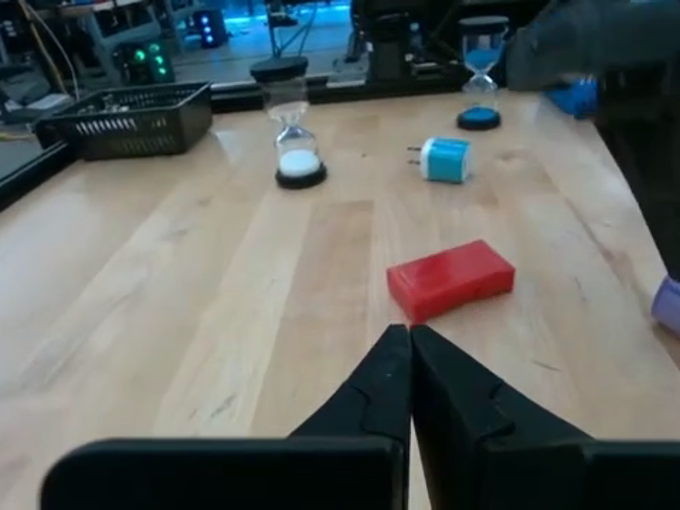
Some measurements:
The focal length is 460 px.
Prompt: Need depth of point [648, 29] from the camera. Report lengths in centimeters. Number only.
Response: 12.5

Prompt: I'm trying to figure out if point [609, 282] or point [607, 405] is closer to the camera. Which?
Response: point [607, 405]

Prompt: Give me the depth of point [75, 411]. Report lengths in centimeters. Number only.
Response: 21.9

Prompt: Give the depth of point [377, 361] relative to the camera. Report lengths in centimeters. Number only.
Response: 8.4

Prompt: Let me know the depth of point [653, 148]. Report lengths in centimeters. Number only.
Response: 16.7

